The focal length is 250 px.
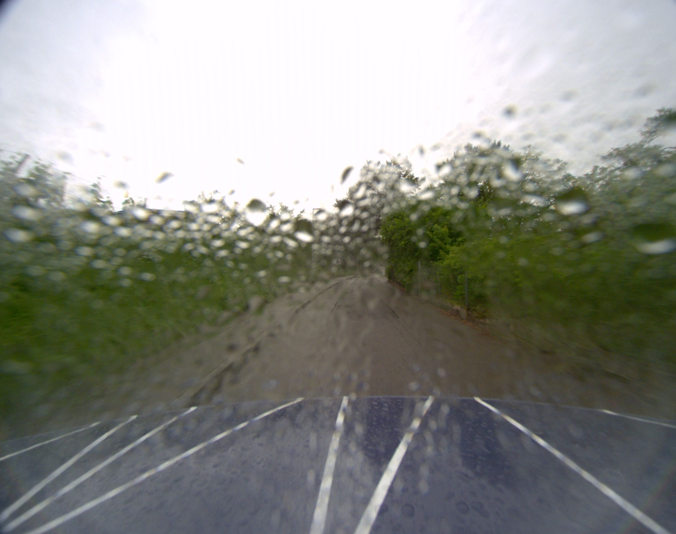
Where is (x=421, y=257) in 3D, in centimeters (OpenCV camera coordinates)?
(429, -46, 1289)

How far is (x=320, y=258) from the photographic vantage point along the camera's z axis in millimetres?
33855

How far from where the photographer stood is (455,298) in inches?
288

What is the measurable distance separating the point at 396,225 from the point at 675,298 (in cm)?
906

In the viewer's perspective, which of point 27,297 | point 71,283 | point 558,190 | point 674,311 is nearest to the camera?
point 674,311

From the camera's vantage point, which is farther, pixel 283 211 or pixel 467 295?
pixel 283 211

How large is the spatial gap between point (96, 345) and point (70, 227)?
13.8 ft

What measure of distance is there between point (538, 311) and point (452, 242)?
6532mm

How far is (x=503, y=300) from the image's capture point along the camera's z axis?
5329 mm

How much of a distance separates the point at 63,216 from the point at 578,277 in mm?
11024

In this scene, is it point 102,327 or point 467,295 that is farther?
point 467,295

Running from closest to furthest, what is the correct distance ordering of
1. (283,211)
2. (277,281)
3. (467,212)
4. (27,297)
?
(27,297)
(467,212)
(277,281)
(283,211)

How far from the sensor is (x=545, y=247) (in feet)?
15.0

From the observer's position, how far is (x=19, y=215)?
5623 mm

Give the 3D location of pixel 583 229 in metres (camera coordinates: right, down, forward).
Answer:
(5.50, -0.84, 5.50)

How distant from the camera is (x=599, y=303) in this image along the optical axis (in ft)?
11.6

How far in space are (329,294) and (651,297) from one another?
12.5m

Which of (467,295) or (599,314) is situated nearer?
(599,314)

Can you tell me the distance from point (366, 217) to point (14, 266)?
54.0ft

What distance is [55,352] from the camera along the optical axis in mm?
3579

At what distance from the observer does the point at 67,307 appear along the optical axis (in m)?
4.12

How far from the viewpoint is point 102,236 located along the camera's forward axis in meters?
7.06

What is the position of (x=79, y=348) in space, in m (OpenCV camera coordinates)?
(-3.61, 1.14, 3.68)
